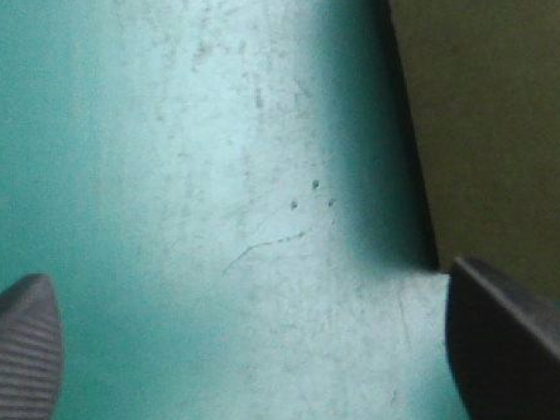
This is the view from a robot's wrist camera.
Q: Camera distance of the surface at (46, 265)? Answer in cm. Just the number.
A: 24.9
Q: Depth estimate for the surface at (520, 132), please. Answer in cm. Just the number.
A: 23.5
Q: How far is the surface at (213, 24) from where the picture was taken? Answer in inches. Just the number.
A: 10.7
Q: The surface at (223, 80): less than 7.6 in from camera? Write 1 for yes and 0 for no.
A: 0
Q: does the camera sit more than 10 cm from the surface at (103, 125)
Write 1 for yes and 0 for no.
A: 1
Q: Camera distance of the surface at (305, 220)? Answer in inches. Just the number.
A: 10.8
